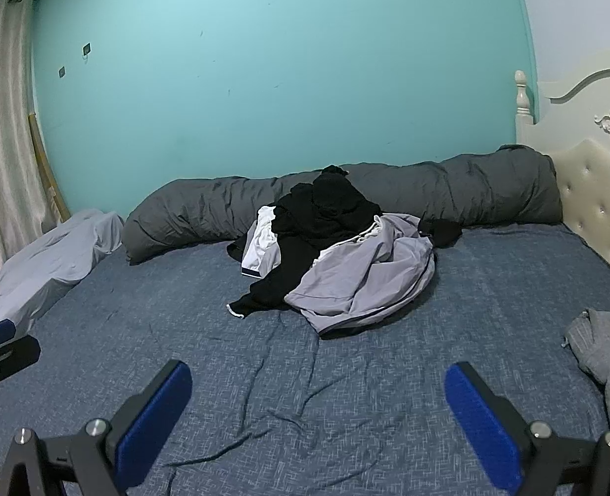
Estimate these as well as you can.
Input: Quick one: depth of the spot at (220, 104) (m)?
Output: 1.29
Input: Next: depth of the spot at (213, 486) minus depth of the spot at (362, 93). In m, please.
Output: -0.82
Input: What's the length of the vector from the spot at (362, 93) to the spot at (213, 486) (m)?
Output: 1.38
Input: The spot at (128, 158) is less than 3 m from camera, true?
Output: Yes
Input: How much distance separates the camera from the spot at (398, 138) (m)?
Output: 1.23
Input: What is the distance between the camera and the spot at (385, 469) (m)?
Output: 0.35
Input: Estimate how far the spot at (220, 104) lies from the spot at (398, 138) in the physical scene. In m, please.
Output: 0.83
